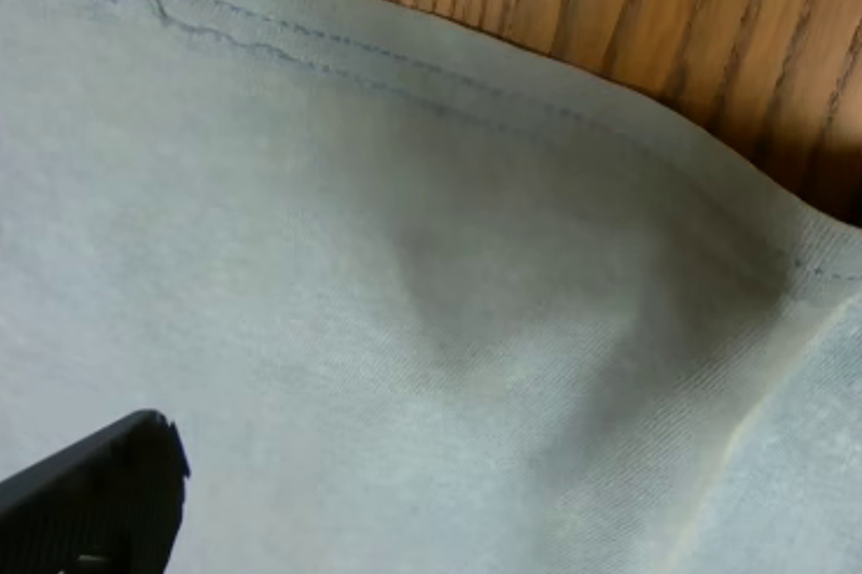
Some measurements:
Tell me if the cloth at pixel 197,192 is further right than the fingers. No
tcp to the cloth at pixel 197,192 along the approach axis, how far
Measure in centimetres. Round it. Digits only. 7
